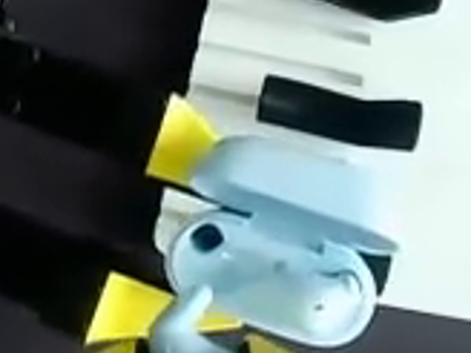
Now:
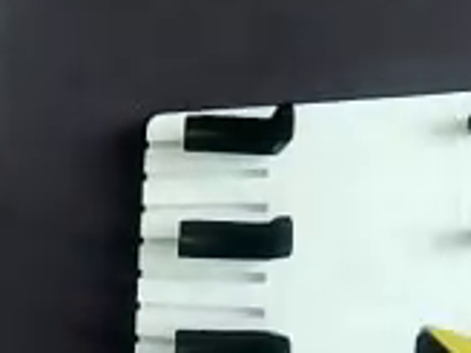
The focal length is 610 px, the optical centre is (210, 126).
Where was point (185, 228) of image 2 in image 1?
[269, 85]
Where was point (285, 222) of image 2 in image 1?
[411, 107]
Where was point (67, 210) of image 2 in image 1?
[83, 29]
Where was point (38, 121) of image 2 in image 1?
out of view
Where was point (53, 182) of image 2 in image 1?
out of view
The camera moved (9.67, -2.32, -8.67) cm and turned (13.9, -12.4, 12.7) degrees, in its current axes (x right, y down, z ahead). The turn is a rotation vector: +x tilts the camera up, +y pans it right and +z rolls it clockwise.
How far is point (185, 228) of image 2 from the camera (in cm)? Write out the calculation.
Match in image 1: (269, 85)
Lens distortion: small
Without the rotation = (269, 85) rotated by (-13.9, 12.4, -12.7) degrees = (414, 207)
Shift in x = 414 - 185 = 229 px
Pixels from centre = 414 - 210 = 204 px
Depth = (focal length * move right - pixels from centre * move ahead) / shift = (610 * 9.67 - 204 * (-8.67)) / 229 = (5898.7 - (-1768.68)) / 229 = 7667.38 / 229 = 33.5 cm
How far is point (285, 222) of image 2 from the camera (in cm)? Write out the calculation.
Match in image 1: (411, 107)
Lens distortion: too large to triangulate
Estimated depth ~ 29.8 cm
